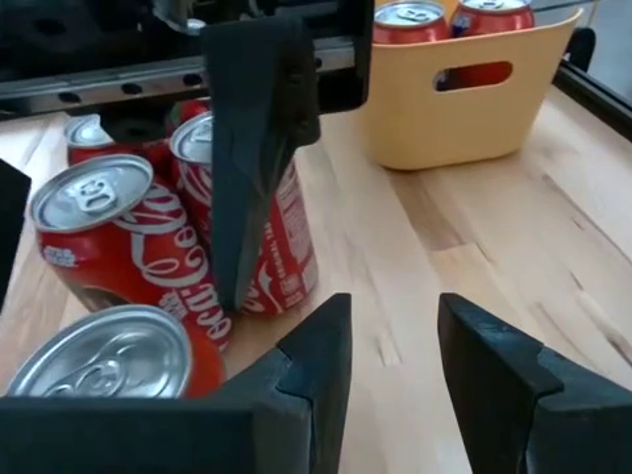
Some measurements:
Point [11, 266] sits 14.4 centimeters from the camera.
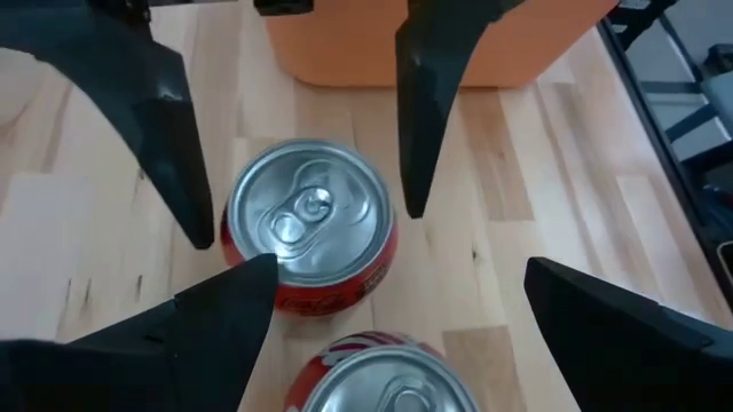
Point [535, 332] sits 24.9 centimeters from the camera.
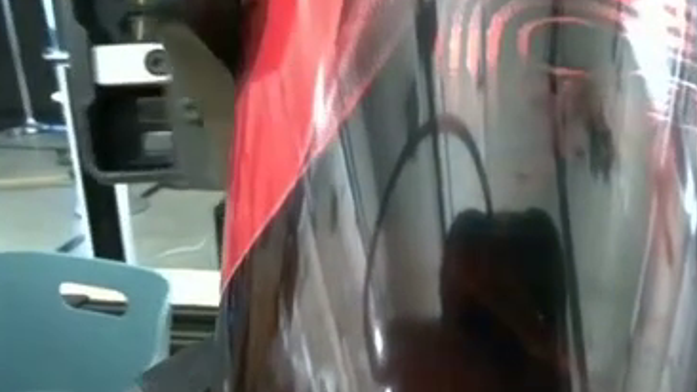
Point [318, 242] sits 7.0 centimeters from the camera.
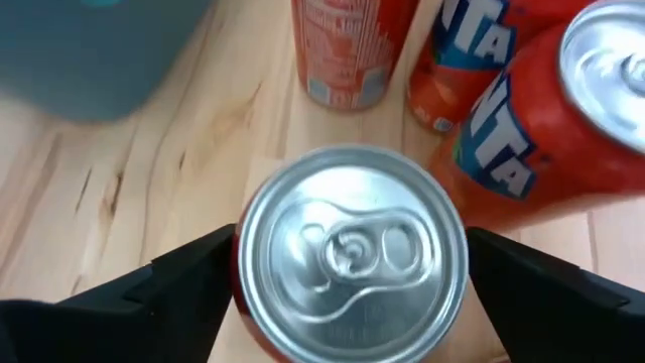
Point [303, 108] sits 22.4 centimeters from the camera.
